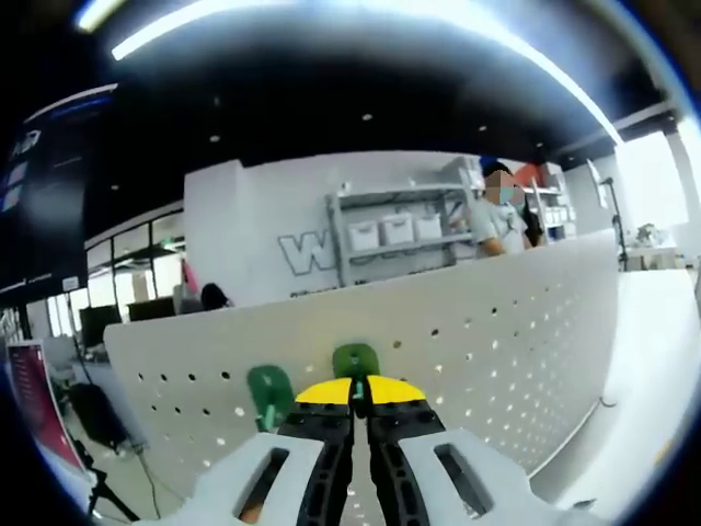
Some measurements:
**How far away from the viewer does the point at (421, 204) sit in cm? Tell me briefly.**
It's about 277.0 cm away.

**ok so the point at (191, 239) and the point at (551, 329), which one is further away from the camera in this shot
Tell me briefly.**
The point at (191, 239) sits farther back.

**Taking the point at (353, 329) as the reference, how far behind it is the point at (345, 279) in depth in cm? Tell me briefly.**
207.8 cm.

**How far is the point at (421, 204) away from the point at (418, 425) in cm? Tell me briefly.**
295.2 cm or so.

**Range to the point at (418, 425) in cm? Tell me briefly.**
It's roughly 6.1 cm from the lens.

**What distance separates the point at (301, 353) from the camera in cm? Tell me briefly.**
Roughly 11.9 cm from the viewpoint.

